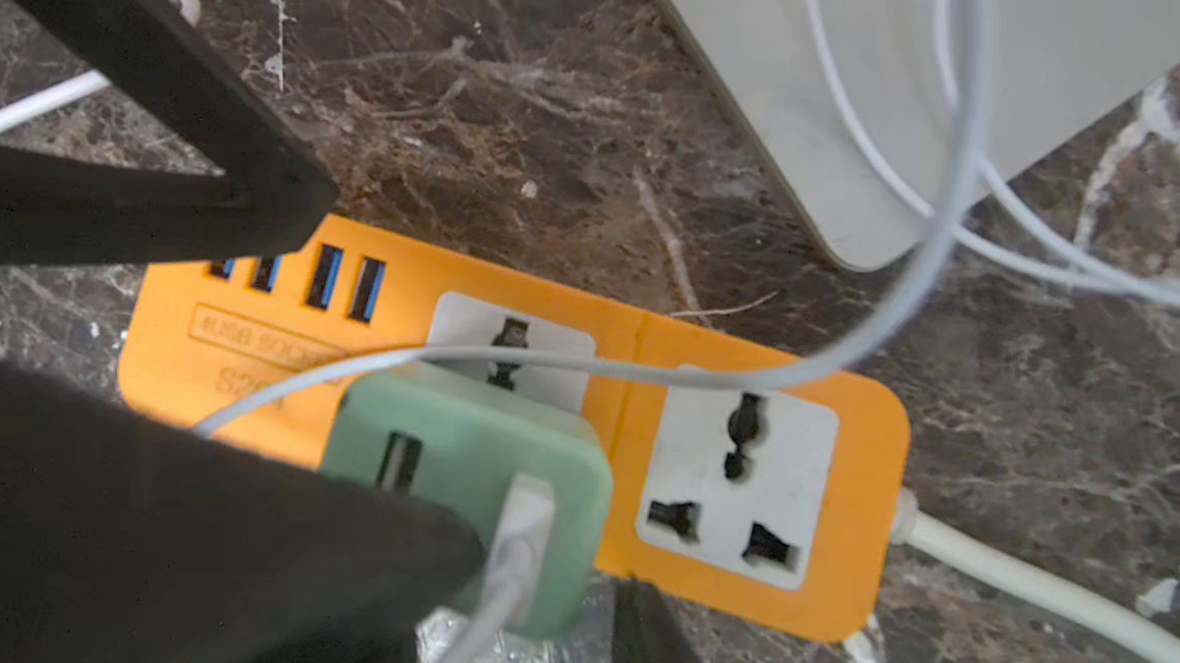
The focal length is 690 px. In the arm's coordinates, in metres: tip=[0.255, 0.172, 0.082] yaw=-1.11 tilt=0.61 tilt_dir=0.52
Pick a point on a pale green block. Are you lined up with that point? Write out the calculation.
Pale green block: pixel (488, 435)
Going straight down, the gripper lands at: (519, 623)
Error right in the image ≈ -0.004 m
Error up in the image ≈ 0.024 m
Image right, in the arm's axes = (cos(yaw), sin(yaw)) = (cos(-1.11), sin(-1.11)) = (0.445, -0.896)
Image up, in the arm's axes = (-sin(yaw), cos(yaw)) = (0.896, 0.445)
Move = error right × image right + error up × image up = -0.004 × (0.445, -0.896) + 0.024 × (0.896, 0.445) = (0.020, 0.014) m
Target = tip + move = (0.255, 0.172) + (0.020, 0.014) = (0.275, 0.186) m
Distance to move = √(0.020² + 0.014²) = 0.024 m
Lined up (within 0.02 m)? 0.024 ≥ 0.02, so no
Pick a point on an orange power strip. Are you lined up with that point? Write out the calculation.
Orange power strip: pixel (244, 321)
Going straight down, the gripper lands at: (519, 623)
Error right in the image ≈ -0.059 m
Error up in the image ≈ 0.039 m
Image right, in the arm's axes = (cos(yaw), sin(yaw)) = (cos(-1.11), sin(-1.11)) = (0.445, -0.896)
Image up, in the arm's axes = (-sin(yaw), cos(yaw)) = (0.896, 0.445)
Move = error right × image right + error up × image up = -0.059 × (0.445, -0.896) + 0.039 × (0.896, 0.445) = (0.009, 0.070) m
Target = tip + move = (0.255, 0.172) + (0.009, 0.070) = (0.264, 0.242) m
Distance to move = √(0.009² + 0.070²) = 0.071 m
Lined up (within 0.02 m)? 0.071 ≥ 0.02, so no
